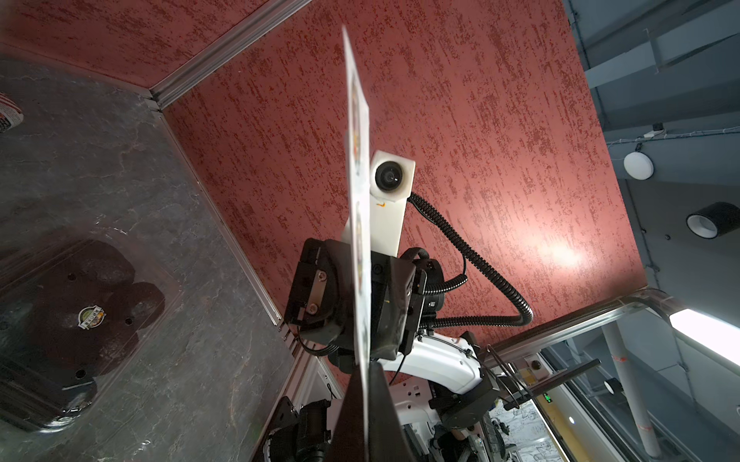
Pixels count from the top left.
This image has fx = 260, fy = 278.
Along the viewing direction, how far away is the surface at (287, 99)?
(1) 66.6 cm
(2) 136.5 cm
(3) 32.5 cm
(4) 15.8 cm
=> 1
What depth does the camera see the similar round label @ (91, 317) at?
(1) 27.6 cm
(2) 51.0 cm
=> 1
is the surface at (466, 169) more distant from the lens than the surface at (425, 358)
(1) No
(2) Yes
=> 2
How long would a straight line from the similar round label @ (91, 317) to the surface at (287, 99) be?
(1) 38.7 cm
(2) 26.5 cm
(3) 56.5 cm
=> 3
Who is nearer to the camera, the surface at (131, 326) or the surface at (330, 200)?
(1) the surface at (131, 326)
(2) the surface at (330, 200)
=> 1
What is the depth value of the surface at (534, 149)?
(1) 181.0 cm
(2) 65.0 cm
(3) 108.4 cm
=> 2
